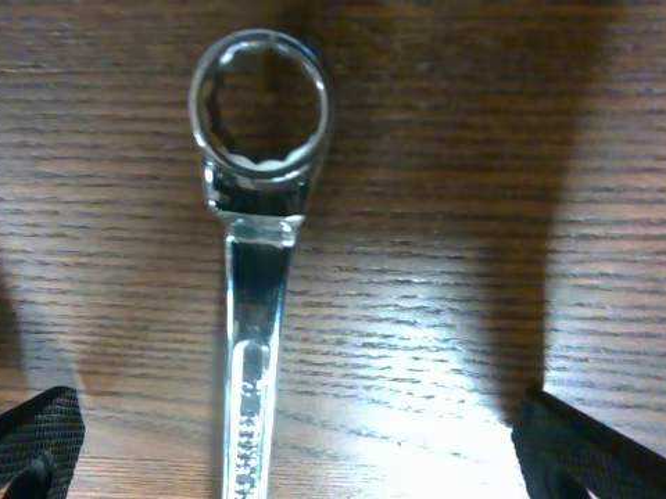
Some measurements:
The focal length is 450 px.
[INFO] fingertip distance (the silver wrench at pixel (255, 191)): 51 mm
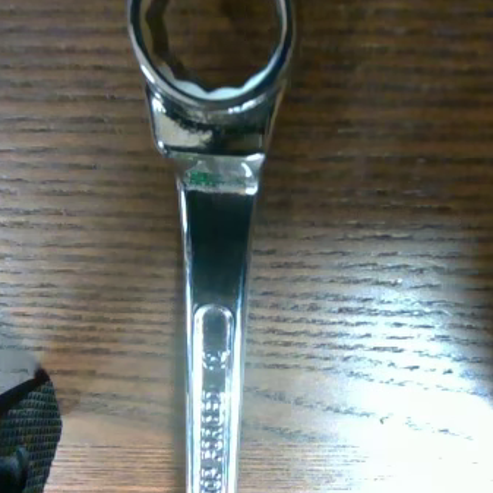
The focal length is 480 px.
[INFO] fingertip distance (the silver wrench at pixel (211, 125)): 60 mm
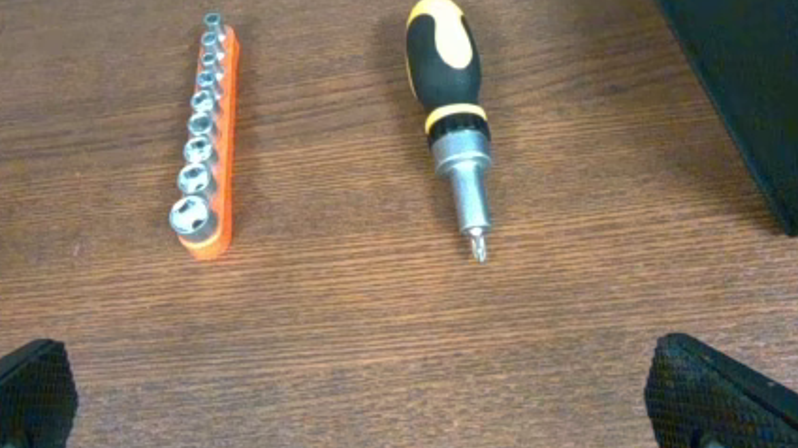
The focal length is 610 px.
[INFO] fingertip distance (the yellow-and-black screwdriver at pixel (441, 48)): 174 mm
